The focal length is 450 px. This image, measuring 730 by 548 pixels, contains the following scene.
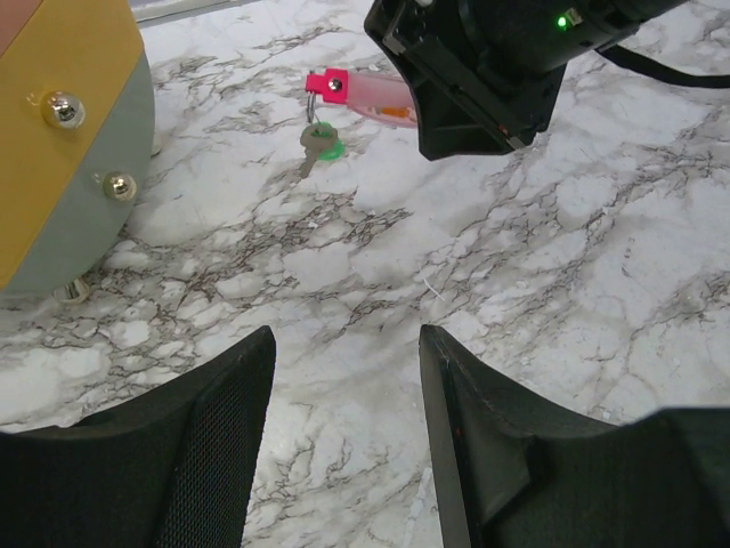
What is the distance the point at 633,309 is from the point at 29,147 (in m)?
0.46

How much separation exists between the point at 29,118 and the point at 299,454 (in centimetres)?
27.6

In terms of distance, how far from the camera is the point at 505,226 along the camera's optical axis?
0.41 metres

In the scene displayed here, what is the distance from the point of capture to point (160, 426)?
7.0 centimetres

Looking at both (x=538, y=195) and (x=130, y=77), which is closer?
(x=130, y=77)

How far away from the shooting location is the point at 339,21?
0.51m

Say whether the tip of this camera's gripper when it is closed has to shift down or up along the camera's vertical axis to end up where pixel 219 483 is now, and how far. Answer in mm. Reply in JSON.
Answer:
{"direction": "down", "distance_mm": 23}

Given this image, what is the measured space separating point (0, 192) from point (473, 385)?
287 mm

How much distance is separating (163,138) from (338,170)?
0.17 m

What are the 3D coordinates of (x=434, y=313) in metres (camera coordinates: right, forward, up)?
(0.055, 0.378, -0.028)

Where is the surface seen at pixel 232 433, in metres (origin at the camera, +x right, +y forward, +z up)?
(-0.030, 0.098, -0.034)

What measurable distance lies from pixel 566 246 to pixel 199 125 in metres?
0.37

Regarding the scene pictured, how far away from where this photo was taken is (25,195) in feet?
0.88

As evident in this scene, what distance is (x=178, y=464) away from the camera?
2.80 inches

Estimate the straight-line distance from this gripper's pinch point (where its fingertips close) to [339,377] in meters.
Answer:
0.21

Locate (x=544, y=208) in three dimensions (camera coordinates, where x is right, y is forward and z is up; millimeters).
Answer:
(167, 424, 68)

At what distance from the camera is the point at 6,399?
33.3 cm

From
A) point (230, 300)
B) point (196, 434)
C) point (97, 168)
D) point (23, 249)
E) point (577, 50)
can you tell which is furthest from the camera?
point (230, 300)

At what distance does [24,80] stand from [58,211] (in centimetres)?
8.2

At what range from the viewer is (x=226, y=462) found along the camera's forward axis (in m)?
0.10

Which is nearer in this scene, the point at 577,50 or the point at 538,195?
the point at 577,50

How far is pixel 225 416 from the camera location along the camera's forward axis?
9.4cm

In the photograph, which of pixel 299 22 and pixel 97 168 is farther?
pixel 299 22

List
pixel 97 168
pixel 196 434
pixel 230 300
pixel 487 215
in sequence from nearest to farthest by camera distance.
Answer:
pixel 196 434 < pixel 97 168 < pixel 230 300 < pixel 487 215

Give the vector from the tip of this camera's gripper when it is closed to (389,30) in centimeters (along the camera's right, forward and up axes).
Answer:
(1.6, 3.3, 12.1)

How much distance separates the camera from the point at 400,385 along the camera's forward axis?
0.35 m

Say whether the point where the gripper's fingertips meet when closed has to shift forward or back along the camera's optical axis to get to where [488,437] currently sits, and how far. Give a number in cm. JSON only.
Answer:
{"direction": "back", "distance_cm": 8.0}
